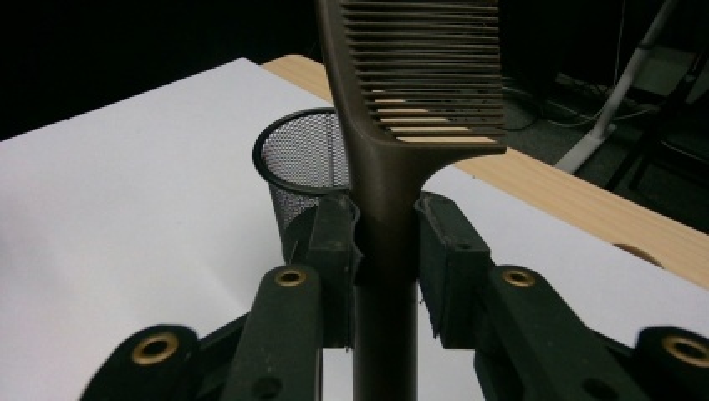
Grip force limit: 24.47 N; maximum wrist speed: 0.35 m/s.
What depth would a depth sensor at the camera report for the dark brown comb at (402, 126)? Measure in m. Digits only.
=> 0.098
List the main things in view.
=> A dark comb, a black mesh cup, a gripper and a table with a white surface are in view.
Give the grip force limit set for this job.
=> 24.47 N
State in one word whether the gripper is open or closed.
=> Closed
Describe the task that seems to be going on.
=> The gripper seems to be holding a comb upright, perhaps to place it in the mesh cup.
